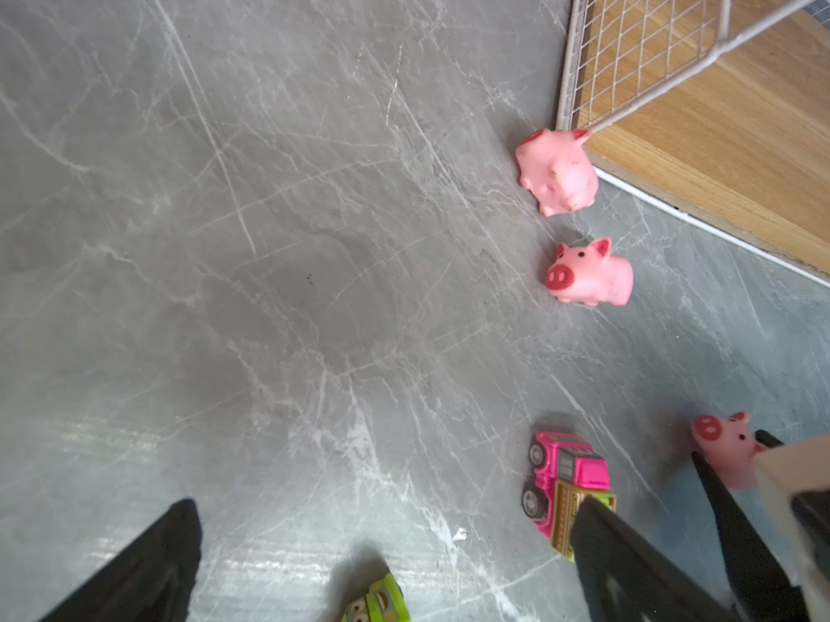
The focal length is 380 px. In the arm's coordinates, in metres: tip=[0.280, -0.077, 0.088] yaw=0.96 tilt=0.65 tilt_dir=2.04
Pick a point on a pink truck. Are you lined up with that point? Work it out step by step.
Pink truck: at (567, 481)
Spot straight below the gripper: (325, 445)
Offset right in the image ≈ 0.111 m
Offset up in the image ≈ -0.020 m
Image right, in the arm's axes = (cos(yaw), sin(yaw)) = (cos(0.96), sin(0.96)) = (0.574, 0.819)
Image up, in the arm's axes = (-sin(yaw), cos(yaw)) = (-0.819, 0.574)
Move = offset right * image right + offset up * image up = 0.111 * (0.574, 0.819) + (-0.020) * (-0.819, 0.574) = (0.080, 0.079) m
Target = tip + move = (0.280, -0.077) + (0.080, 0.079) = (0.360, 0.002) m
Distance to move = sqrt(0.080^2 + 0.079^2) = 0.112 m
Lined up (within 0.02 m)? 0.112 >= 0.02, so no
